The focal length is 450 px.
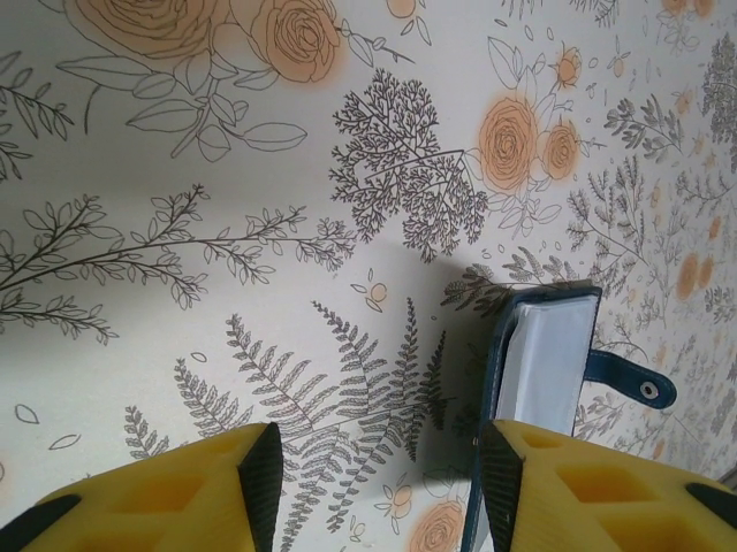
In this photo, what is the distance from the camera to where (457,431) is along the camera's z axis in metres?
0.218

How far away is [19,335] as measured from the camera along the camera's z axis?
10.7 cm

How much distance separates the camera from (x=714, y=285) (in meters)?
0.406

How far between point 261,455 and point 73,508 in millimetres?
28

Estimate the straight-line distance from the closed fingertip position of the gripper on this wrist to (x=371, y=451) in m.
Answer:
0.100

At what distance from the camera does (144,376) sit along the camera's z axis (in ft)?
0.414

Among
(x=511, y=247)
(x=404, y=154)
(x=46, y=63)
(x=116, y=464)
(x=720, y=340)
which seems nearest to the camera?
(x=46, y=63)

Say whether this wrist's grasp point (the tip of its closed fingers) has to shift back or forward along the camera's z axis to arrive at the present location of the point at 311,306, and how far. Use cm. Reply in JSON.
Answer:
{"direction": "forward", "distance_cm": 6.1}

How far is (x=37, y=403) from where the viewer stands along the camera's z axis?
0.112 m

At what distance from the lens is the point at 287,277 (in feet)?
0.482

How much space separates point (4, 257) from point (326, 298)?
0.089 meters

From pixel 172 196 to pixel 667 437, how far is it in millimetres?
470

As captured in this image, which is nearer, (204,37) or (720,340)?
(204,37)

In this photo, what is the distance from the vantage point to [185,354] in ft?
0.433

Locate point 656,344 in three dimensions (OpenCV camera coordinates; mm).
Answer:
(224, 53, 350)

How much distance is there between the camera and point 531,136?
0.207 m

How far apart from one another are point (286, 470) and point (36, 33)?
0.479 ft

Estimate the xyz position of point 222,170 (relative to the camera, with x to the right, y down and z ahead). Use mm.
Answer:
(-43, -30, 128)

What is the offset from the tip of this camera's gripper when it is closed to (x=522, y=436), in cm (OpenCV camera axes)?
(2.5, -0.6, -1.3)

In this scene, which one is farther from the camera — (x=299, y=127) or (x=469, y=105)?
(x=469, y=105)

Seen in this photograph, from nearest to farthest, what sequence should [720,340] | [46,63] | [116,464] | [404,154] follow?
[46,63]
[116,464]
[404,154]
[720,340]

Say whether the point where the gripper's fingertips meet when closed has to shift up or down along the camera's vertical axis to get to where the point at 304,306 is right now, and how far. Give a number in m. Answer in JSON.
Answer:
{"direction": "up", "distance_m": 0.024}

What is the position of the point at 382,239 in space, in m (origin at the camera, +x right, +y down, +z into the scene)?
(0.004, -0.014, 0.167)

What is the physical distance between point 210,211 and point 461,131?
0.344 ft

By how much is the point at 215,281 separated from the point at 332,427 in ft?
0.245

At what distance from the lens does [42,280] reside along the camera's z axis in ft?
0.353

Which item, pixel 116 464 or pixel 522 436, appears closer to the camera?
pixel 522 436
